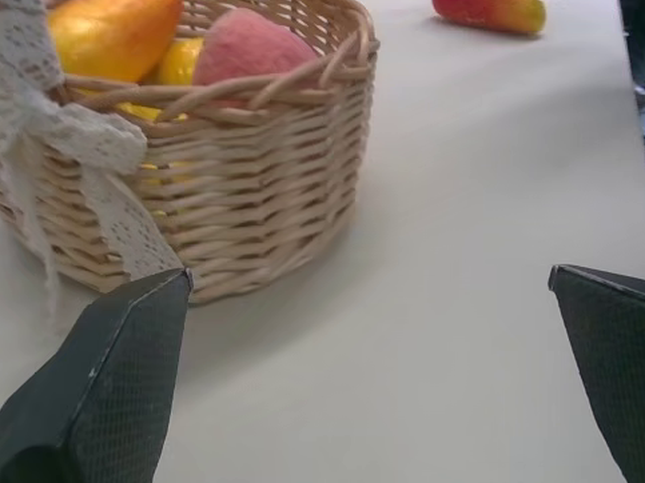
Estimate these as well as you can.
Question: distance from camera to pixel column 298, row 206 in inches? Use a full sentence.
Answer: In camera coordinates, pixel column 298, row 206 has a depth of 8.4in.

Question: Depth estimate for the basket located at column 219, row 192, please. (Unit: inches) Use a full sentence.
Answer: The depth of the basket located at column 219, row 192 is 7.2in.

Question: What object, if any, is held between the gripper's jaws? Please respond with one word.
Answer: Nothing

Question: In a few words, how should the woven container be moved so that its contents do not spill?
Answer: Keep it upright and level.

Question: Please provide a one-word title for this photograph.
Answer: Fruit

